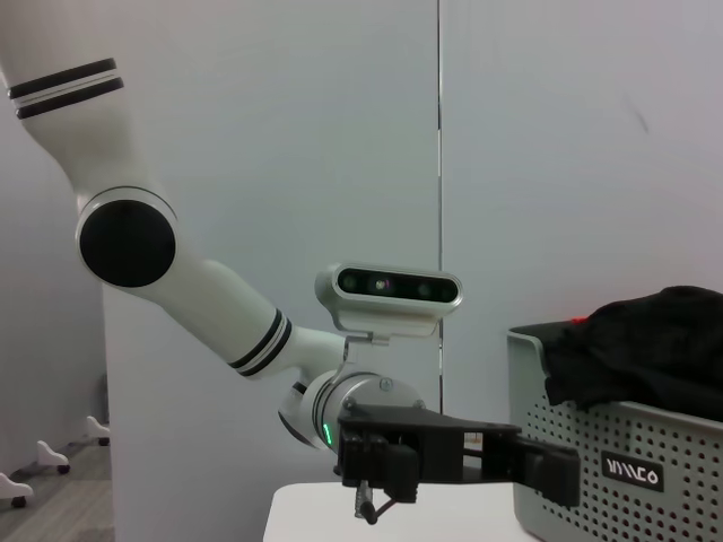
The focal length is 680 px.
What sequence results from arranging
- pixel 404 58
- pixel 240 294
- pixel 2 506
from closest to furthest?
pixel 240 294 → pixel 404 58 → pixel 2 506

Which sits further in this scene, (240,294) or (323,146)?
(323,146)

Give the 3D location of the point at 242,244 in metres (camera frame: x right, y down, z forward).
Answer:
(-0.155, -0.035, 0.835)

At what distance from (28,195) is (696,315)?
264.9 centimetres

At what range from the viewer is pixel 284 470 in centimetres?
86.3

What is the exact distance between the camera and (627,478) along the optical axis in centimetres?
56.1

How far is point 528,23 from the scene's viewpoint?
819 mm

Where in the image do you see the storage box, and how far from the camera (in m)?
(616, 474), 0.571 m

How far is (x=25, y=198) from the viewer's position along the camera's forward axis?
2711mm

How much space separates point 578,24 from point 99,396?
2.67 meters

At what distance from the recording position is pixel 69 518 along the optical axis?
2472mm

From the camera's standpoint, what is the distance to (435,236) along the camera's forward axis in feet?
2.77

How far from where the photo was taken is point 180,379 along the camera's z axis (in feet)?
2.78

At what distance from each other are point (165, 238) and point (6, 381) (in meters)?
2.77

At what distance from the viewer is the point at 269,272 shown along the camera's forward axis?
840 millimetres

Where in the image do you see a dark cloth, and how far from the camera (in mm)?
(644, 339), 633 mm

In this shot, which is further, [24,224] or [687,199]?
[24,224]

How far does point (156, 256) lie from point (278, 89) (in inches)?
17.33

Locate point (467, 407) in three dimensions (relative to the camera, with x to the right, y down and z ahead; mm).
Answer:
(124, 170, 866)
